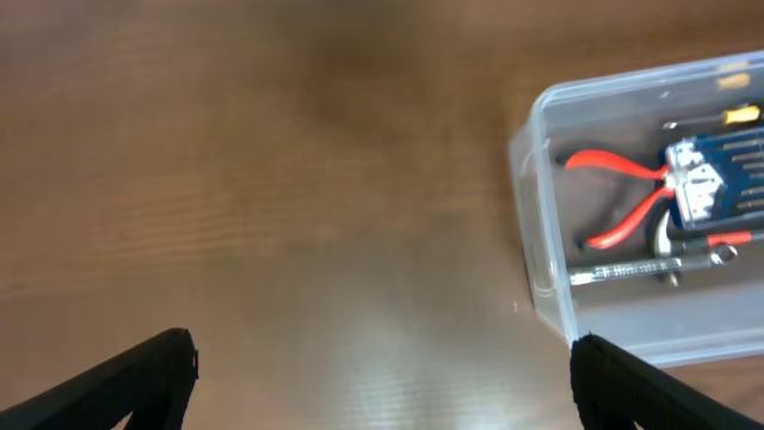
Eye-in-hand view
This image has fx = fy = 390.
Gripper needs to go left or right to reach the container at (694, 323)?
right

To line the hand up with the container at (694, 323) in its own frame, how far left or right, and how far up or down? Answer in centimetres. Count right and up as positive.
[27.0, -15.9]

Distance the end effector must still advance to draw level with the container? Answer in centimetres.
18.9

